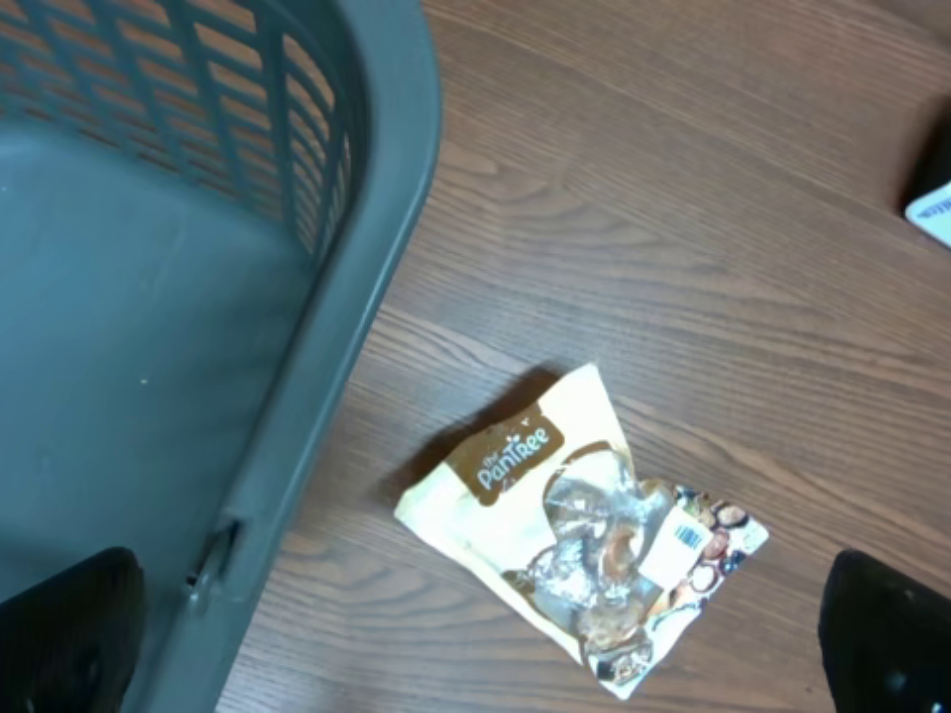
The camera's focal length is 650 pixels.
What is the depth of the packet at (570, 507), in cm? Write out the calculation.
Real size ≈ 19.4 cm
Endpoints: (485, 432), (695, 617)
Apparent size = √((695 - 485)² + (617 - 432)²) = 280 px
Depth = focal length · real size / apparent size = 650 · 19.4 / 280 = 45.0 cm
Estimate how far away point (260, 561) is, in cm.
15.0
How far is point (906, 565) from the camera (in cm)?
48.6
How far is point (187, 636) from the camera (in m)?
0.151
